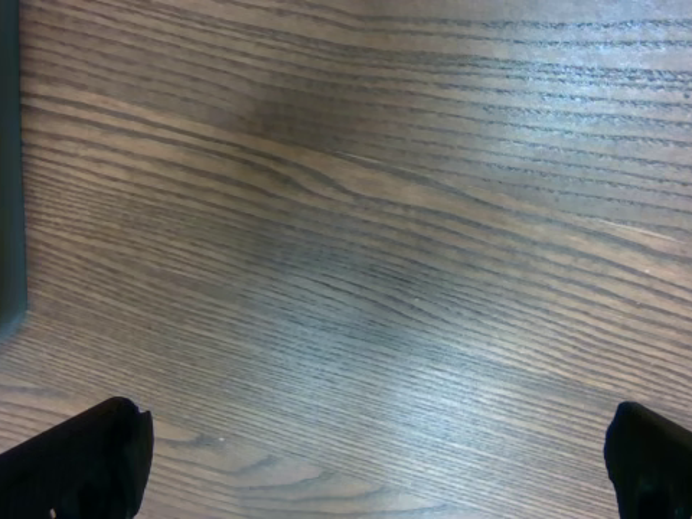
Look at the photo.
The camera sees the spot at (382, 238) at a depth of 19.6 cm.
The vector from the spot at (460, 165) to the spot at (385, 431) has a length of 13.5 cm.
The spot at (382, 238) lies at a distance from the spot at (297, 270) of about 4.1 cm.
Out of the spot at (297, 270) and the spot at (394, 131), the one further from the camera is the spot at (297, 270).
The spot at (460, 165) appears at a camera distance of 18.0 cm.
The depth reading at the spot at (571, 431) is 21.4 cm.
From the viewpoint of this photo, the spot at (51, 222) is 22.2 cm away.
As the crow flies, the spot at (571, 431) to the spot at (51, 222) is 26.2 cm.
